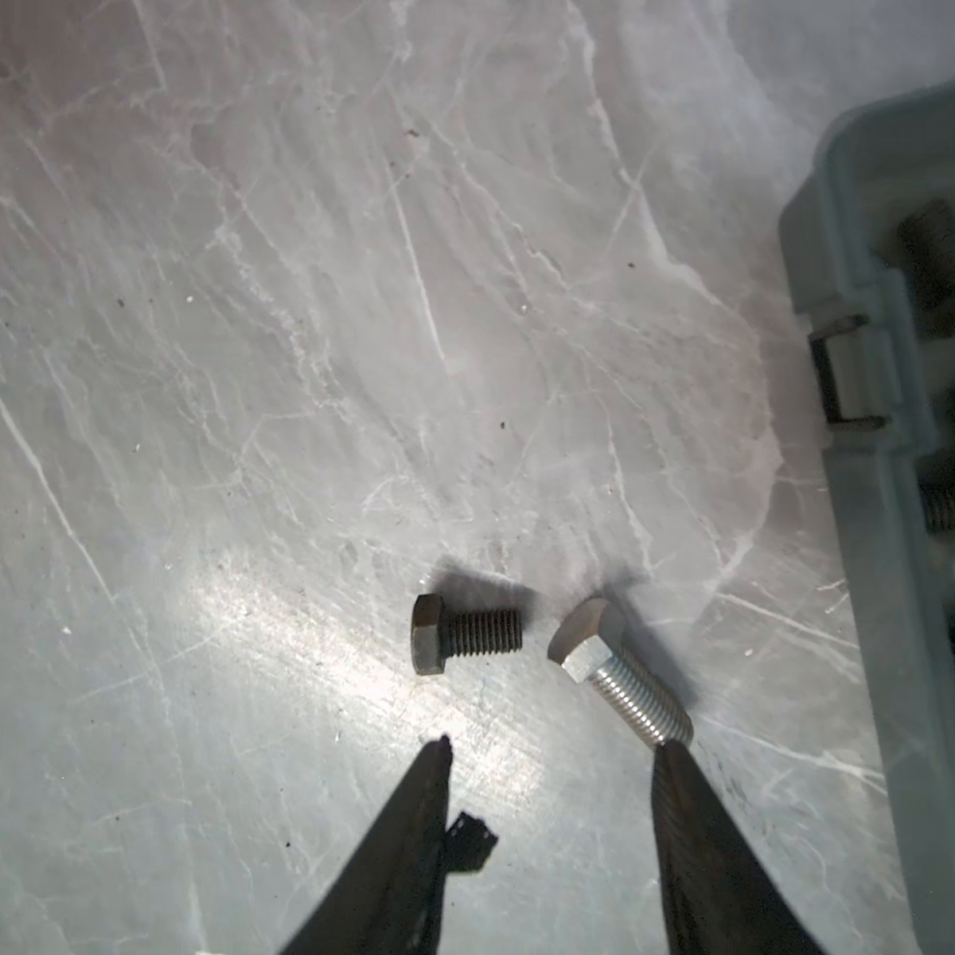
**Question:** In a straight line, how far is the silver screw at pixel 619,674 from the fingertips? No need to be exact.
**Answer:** Approx. 7 cm.

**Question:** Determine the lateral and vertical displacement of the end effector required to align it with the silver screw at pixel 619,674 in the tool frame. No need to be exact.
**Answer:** 2 cm to the right, 4 cm down.

